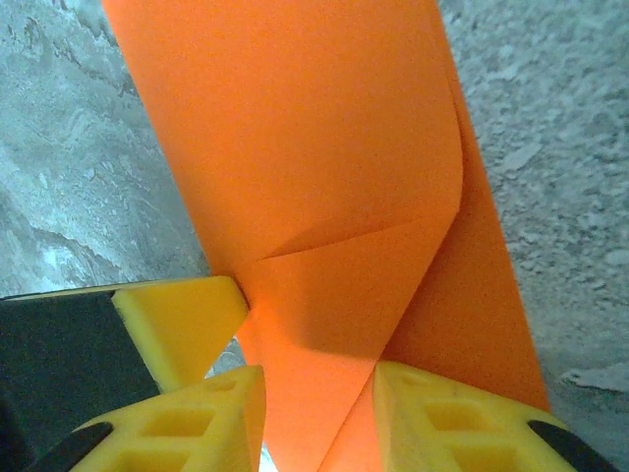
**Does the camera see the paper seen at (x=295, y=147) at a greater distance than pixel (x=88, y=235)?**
No.

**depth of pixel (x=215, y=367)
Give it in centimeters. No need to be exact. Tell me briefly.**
Pixel (x=215, y=367) lies at roughly 16 centimeters from the camera.

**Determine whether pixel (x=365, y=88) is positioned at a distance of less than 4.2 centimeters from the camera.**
No.

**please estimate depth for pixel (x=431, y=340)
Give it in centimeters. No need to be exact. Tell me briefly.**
Pixel (x=431, y=340) lies at roughly 8 centimeters from the camera.

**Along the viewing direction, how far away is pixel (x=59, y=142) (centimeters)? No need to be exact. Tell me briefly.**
From where the picture was taken, pixel (x=59, y=142) is about 20 centimeters away.

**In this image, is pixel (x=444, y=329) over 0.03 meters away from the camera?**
Yes.

